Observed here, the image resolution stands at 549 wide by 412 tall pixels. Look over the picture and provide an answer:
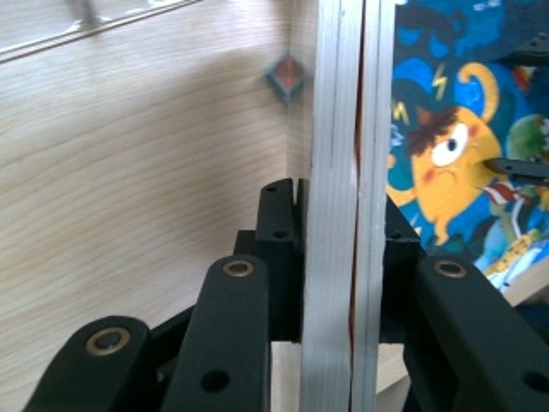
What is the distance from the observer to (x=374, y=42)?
0.234ft

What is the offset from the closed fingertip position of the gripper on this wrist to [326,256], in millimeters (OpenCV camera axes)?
(-2, 4, -38)

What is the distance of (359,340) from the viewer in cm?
7.6

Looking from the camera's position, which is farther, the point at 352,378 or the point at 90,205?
the point at 90,205

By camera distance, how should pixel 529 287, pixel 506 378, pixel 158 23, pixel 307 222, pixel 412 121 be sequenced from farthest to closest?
pixel 529 287 → pixel 412 121 → pixel 158 23 → pixel 307 222 → pixel 506 378

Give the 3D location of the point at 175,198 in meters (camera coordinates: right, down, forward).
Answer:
(-0.056, -0.004, 0.213)

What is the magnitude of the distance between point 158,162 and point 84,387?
16.8cm

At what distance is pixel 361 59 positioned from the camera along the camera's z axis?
71 millimetres

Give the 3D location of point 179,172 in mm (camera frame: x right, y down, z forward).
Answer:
(-54, -19, 211)

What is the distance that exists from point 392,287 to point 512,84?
0.815 ft

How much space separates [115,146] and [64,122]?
2.6 centimetres

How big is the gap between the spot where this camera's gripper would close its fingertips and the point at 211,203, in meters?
0.119

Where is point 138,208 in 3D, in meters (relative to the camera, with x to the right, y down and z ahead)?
(-0.075, 0.001, 0.206)

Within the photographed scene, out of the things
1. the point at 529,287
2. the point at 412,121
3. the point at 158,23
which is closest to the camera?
the point at 158,23

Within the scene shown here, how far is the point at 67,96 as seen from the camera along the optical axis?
187 millimetres

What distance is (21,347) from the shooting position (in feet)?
0.641

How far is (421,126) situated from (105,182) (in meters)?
0.190

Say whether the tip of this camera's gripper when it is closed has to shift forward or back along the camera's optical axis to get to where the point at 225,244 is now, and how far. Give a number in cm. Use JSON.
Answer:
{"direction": "forward", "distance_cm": 11.5}

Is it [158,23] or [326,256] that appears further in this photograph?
[158,23]

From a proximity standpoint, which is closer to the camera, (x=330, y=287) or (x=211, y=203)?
(x=330, y=287)

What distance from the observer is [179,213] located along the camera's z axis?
21.5 centimetres

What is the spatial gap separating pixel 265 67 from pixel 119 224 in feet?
0.402

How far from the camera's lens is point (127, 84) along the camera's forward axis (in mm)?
196

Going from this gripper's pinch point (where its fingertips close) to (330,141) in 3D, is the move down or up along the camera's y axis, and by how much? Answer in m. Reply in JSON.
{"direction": "up", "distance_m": 0.019}

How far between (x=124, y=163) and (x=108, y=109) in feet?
0.096

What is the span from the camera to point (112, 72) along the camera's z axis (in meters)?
0.192

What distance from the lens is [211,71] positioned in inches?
8.26
